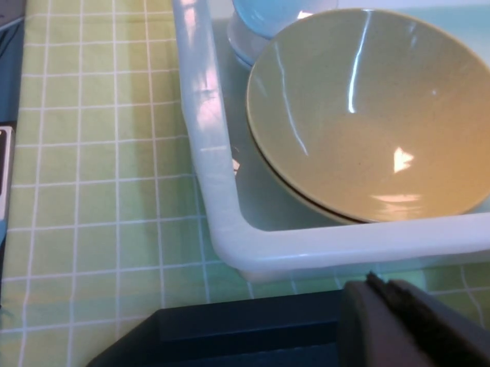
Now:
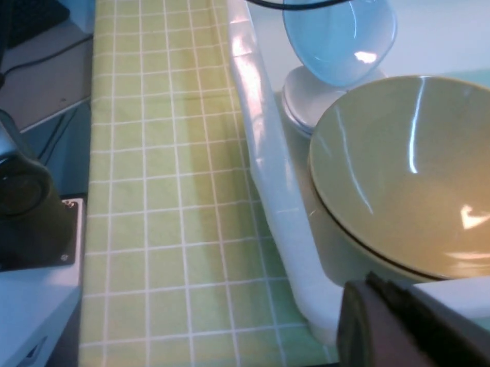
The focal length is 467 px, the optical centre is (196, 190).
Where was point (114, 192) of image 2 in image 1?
[46, 121]
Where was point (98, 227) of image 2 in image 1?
[26, 158]
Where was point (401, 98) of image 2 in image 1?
[345, 32]
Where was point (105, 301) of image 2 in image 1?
[32, 235]
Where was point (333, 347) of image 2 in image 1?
[257, 285]
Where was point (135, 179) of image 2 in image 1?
[69, 108]
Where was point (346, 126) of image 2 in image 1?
[287, 60]
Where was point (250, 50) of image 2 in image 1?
out of view
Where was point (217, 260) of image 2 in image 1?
[150, 196]
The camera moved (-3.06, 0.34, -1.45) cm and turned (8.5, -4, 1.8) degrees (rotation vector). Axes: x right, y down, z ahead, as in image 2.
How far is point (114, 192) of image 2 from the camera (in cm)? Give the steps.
In image 1: (46, 121)
Lens distortion: small
Without the rotation = (46, 121) rotated by (-8.5, 4, -1.8) degrees = (82, 196)
Disparity in x = 82 - 114 = -32 px
Pixels from centre = 82 - 196 = -114 px
Depth = (focal length × move right - pixels from centre × move ahead) / disparity = (467 × (-3.06) - (-114) × (-1.45)) / (-32) = (-1429.02 - 165.3) / (-32) = -1594.32 / (-32) = 49.8 cm
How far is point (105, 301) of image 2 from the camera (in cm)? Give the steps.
In image 1: (32, 235)
Lens distortion: small
Without the rotation = (32, 235) rotated by (-8.5, 4, -1.8) degrees = (67, 309)
Disparity in x = 67 - 105 = -38 px
Pixels from centre = 67 - 196 = -129 px
Depth = (focal length × move right - pixels from centre × move ahead) / disparity = (467 × (-3.06) - (-129) × (-1.45)) / (-38) = (-1429.02 - 187.05) / (-38) = -1616.07 / (-38) = 42.5 cm
